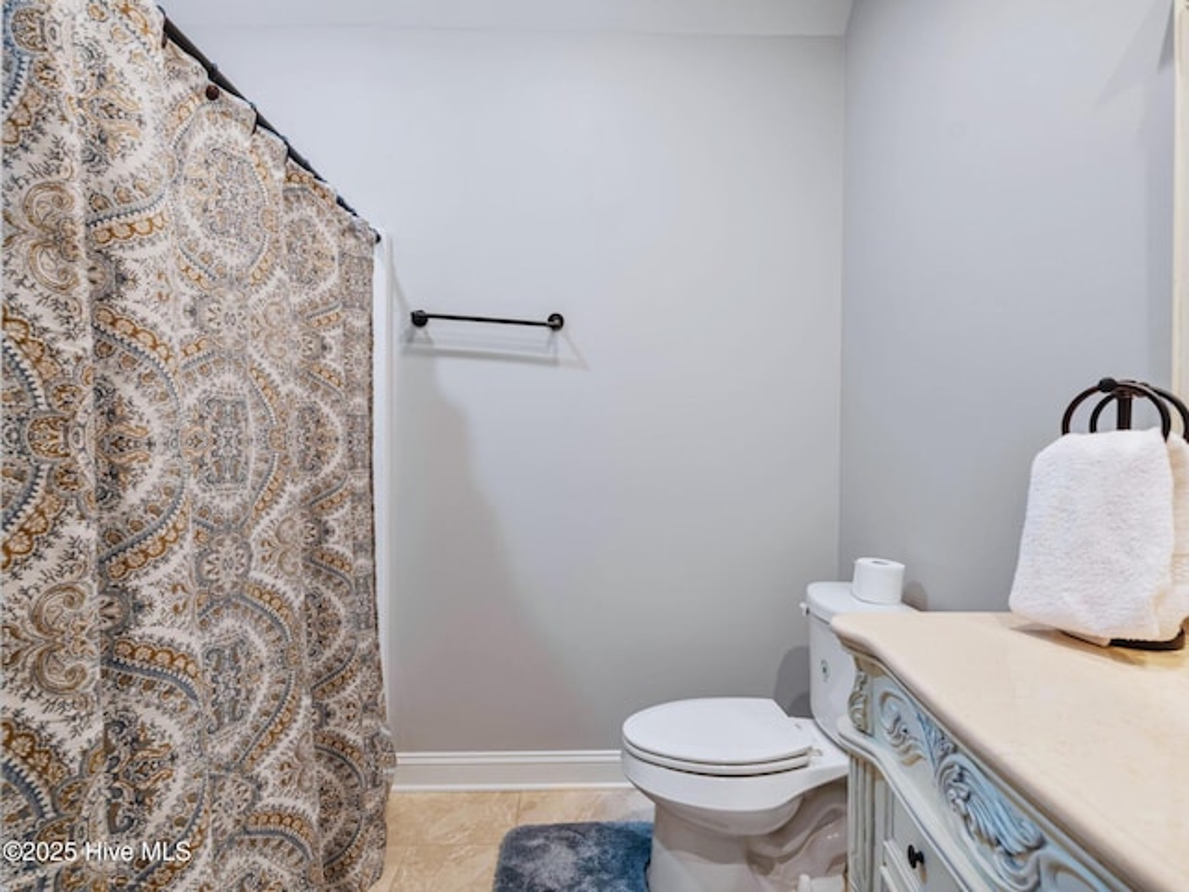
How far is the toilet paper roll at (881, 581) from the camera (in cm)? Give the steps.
Endpoints: (851, 581), (904, 581)
Real size ≈ 12.1 cm
Size in the image = 904 - 851 = 53 px
Focal length ≈ 540 px
Distance from the camera = focal length × real size / size in the image = 540 × 12.1 / 53 = 123.3 cm
